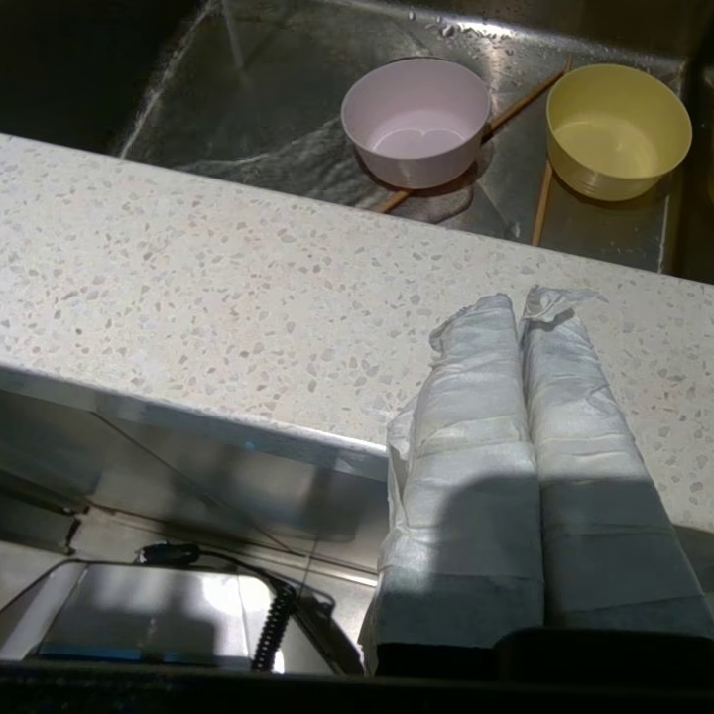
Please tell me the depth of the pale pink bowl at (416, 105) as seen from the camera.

About 21.7 in

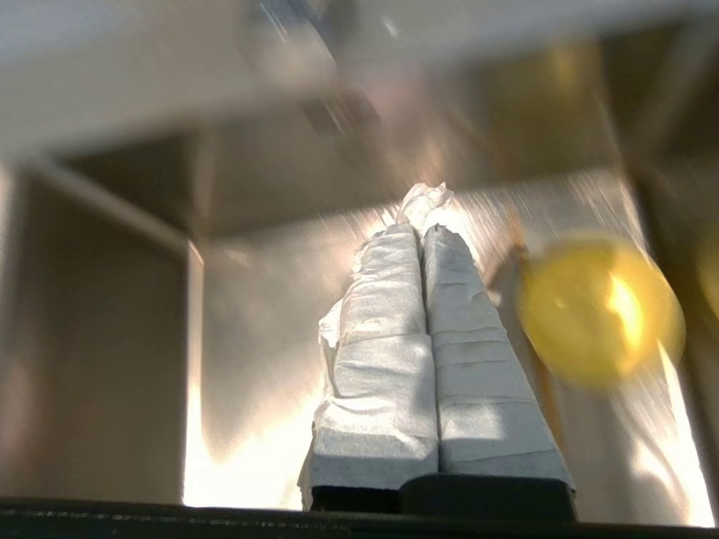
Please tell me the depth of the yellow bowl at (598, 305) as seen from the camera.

About 16.9 in

